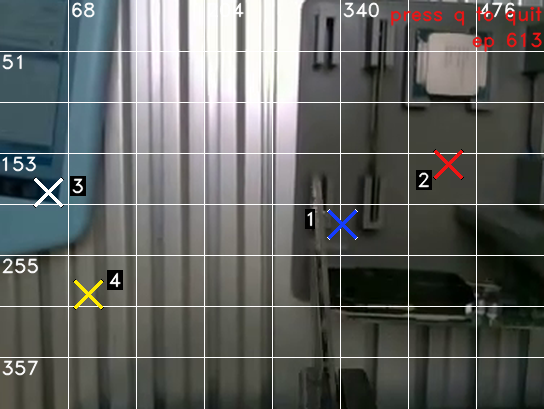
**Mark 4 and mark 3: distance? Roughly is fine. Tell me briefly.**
The direct distance between mark 4 and mark 3 works out to 9 centimetres.

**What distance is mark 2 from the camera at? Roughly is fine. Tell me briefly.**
The distance from the camera to mark 2 is 40 centimetres.

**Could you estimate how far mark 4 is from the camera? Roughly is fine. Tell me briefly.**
The range from the camera to mark 4 is 41 centimetres.

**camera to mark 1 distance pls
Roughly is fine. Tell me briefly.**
The camera is separated from mark 1 by 41 centimetres.

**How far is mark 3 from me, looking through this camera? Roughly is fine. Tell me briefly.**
The estimated depth of mark 3 from the camera is 36 centimetres.

